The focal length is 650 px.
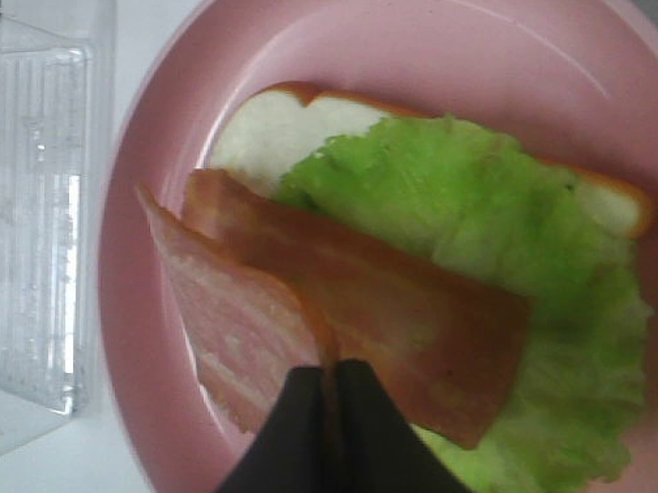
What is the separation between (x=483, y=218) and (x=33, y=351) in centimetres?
24.7

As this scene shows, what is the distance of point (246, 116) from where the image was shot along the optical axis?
8.26 inches

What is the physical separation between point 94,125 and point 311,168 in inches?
5.54

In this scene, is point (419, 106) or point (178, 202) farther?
point (178, 202)

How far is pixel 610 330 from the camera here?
14.9cm

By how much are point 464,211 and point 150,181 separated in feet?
0.413

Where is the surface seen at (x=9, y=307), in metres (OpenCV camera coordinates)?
(-0.159, 0.030, 0.325)

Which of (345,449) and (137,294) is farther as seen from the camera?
(137,294)

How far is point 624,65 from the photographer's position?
159 mm

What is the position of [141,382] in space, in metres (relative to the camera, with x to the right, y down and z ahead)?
(-0.069, 0.051, 0.242)

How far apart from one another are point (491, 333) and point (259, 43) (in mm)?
124

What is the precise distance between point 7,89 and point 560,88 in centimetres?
26.2

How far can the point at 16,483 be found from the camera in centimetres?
33.7

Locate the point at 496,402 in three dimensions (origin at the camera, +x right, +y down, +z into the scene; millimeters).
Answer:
(40, 38, 159)

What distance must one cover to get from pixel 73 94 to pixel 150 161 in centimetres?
8.2

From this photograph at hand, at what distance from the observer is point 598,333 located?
0.493 ft

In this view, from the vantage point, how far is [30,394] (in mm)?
320

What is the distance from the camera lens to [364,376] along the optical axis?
0.109 m

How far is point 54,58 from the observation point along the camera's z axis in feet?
0.968

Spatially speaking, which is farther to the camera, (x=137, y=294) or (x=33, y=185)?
(x=33, y=185)

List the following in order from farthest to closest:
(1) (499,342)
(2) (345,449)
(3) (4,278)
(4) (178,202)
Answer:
(3) (4,278), (4) (178,202), (1) (499,342), (2) (345,449)

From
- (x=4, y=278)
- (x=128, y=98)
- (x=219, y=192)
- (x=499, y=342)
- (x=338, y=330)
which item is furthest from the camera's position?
(x=4, y=278)

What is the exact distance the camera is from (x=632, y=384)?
0.149 metres
